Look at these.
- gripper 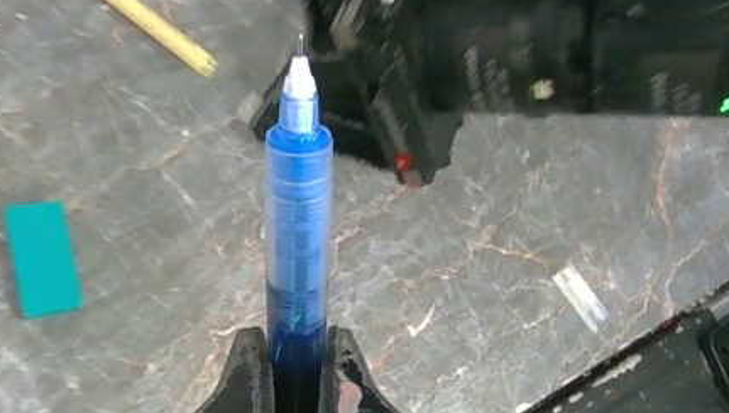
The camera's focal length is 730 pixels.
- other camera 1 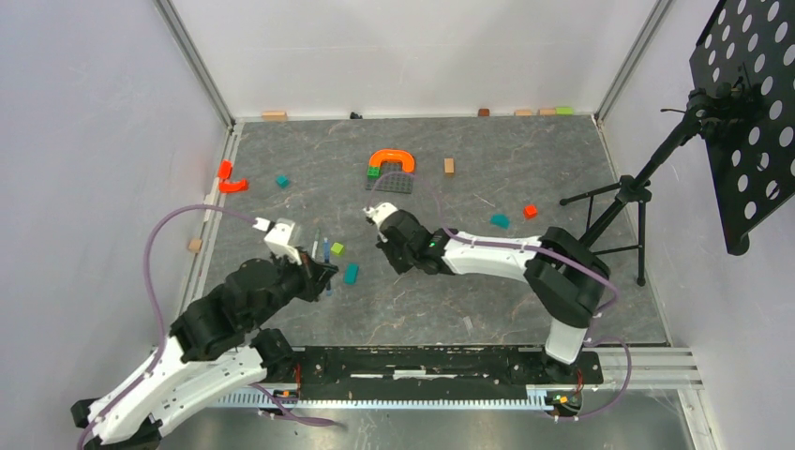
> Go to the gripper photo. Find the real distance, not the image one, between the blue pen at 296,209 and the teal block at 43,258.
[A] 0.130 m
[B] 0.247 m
[B]
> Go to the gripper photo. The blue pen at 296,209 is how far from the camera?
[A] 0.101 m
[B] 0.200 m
[A]
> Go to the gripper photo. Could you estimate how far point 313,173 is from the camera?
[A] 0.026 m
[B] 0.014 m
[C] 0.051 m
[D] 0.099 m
[D]
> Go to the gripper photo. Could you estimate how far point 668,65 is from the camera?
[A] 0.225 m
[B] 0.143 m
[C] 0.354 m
[A]
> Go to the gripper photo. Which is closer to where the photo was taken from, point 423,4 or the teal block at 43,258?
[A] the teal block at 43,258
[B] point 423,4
[B]
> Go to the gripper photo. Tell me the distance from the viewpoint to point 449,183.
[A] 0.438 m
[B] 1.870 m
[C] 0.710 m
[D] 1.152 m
[A]
